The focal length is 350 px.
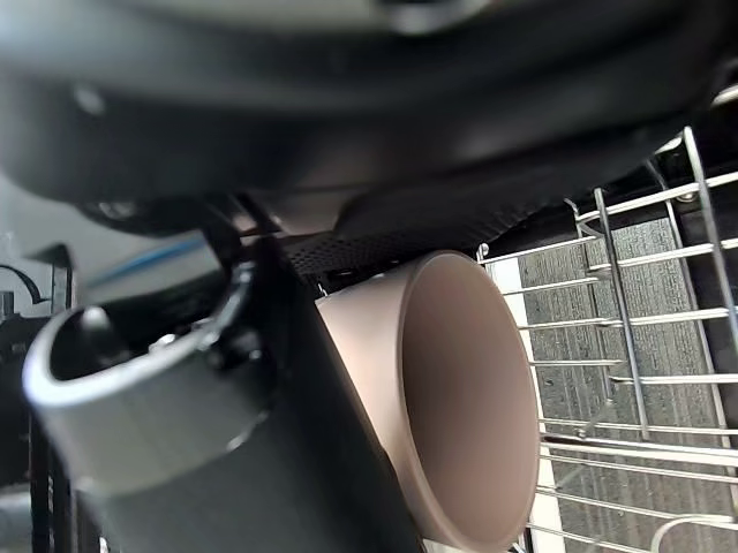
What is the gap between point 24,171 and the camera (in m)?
0.046

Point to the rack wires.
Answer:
(623,347)

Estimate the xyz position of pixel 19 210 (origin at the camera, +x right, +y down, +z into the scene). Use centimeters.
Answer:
(-4.9, -1.1, 4.9)

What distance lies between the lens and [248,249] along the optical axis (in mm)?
62

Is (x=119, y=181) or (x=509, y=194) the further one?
(x=509, y=194)

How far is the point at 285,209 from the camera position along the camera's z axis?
61 millimetres

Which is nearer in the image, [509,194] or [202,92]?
[202,92]

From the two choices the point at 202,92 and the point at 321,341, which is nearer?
the point at 202,92

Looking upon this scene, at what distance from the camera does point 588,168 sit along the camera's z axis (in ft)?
0.220

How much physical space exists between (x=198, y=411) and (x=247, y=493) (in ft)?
0.054

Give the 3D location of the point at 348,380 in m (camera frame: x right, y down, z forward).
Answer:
(-0.004, 0.019, 0.072)

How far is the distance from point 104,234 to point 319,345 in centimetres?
3.9

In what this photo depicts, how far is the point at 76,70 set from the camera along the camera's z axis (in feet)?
0.130

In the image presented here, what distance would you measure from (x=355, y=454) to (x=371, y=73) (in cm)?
6.3

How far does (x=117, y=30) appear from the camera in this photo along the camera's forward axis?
3.8 cm

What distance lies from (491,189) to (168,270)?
0.059 meters

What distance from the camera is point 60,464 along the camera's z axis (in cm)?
17.1

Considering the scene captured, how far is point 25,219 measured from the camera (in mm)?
50
